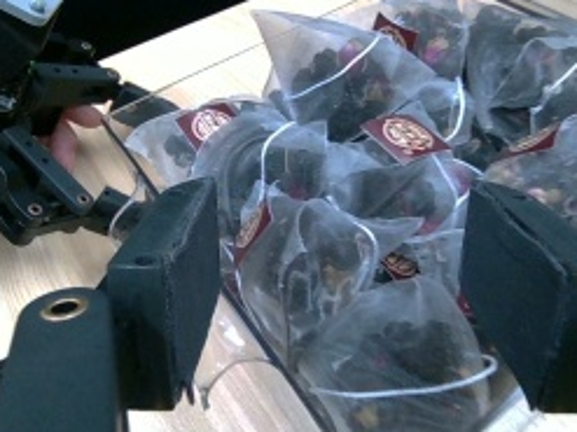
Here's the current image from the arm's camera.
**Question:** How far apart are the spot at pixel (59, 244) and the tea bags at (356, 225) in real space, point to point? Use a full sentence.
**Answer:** In the real scene, the spot at pixel (59, 244) and the tea bags at (356, 225) are separated by 0.193 m, point to point.

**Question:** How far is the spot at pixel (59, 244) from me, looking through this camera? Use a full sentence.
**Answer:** The z-distance from the camera to the spot at pixel (59, 244) is 0.268 m.

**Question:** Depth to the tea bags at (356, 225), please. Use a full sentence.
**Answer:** The camera's distance to the tea bags at (356, 225) comes out to 0.132 m.

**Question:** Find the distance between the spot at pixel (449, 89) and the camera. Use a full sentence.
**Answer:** The camera's distance to the spot at pixel (449, 89) comes out to 0.166 m.

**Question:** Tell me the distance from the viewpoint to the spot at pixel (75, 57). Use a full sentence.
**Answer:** The distance from the camera to the spot at pixel (75, 57) is 0.274 m.

